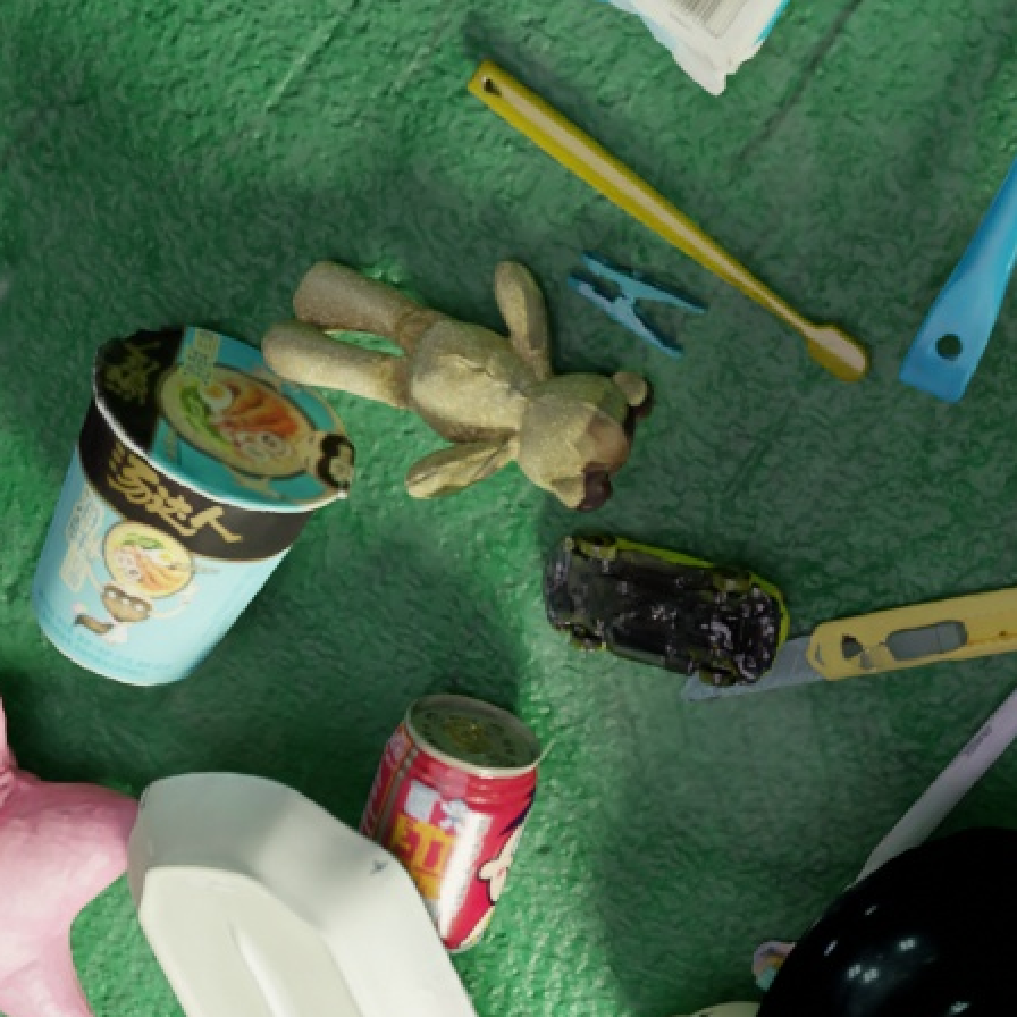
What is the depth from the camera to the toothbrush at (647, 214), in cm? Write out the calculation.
Edge pixels: (475, 71), (866, 373)
Physical size across the line of sight ≈ 19.1 cm
Size in the image = √((866 - 475)² + (373 - 71)²) = 494 px
Focal length ≈ 2080 px
Depth = focal length × physical size / size in the image = 2080 × 19.1 / 494 = 80.4 cm
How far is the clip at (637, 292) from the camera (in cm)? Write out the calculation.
Edge pixels: (566, 283), (681, 346)
Physical size across the line of sight ≈ 5.2 cm
Size in the image = √((681 - 566)² + (346 - 283)²) = 131 px
Depth = focal length × physical size / size in the image = 2080 × 5.2 / 131 = 82.6 cm
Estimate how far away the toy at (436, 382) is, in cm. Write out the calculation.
Edge pixels: (327, 261), (599, 508)
Physical size across the line of sight ≈ 14.6 cm
Size in the image = √((599 - 327)² + (508 - 261)²) = 367 px
Depth = focal length × physical size / size in the image = 2080 × 14.6 / 367 = 82.7 cm
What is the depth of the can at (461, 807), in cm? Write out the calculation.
Edge pixels: (523, 721), (448, 949)
Physical size across the line of sight ≈ 10.2 cm
Size in the image = √((523 - 448)² + (949 - 721)²) = 240 px
Depth = focal length × physical size / size in the image = 2080 × 10.2 / 240 = 88.4 cm
